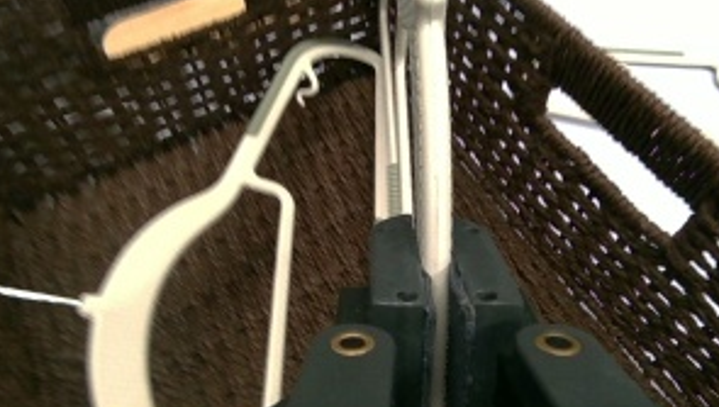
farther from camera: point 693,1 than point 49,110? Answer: yes
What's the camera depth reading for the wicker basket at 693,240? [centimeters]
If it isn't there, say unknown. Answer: 19.1 cm
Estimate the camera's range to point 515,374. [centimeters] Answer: 7.0 cm
